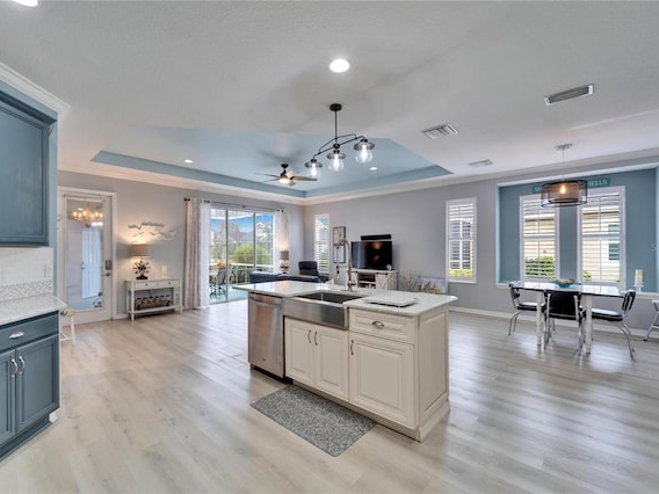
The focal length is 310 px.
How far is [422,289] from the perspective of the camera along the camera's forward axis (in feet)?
22.8

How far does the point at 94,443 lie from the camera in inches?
85.9

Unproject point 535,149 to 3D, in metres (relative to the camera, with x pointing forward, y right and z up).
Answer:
(4.64, 3.03, 1.45)

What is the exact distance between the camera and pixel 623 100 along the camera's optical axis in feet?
10.1

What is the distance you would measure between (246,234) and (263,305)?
531cm

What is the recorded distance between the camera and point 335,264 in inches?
358

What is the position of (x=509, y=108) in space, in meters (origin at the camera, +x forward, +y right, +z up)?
(3.25, 1.87, 1.44)

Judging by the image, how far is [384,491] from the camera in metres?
1.79

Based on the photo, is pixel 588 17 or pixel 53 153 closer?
pixel 588 17

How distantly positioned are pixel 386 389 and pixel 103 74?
3317 millimetres

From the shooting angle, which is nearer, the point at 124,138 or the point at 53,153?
the point at 53,153

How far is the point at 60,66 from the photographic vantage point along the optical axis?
2.29 meters

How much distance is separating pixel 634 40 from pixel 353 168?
15.7ft

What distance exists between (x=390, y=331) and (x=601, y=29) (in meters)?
2.44

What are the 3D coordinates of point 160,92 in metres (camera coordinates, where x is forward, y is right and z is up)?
(2.70, -1.50, 1.37)

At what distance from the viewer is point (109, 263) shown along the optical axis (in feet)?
18.8

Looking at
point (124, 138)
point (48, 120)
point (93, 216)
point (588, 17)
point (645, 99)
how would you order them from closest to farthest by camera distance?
point (588, 17) → point (48, 120) → point (645, 99) → point (124, 138) → point (93, 216)

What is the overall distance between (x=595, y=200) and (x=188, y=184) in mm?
7927

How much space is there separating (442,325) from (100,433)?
2825 millimetres

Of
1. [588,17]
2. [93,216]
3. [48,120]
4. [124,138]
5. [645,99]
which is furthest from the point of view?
[93,216]

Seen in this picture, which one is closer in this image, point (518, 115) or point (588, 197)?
point (518, 115)

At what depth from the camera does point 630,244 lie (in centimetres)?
525

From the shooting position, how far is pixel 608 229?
17.8 feet
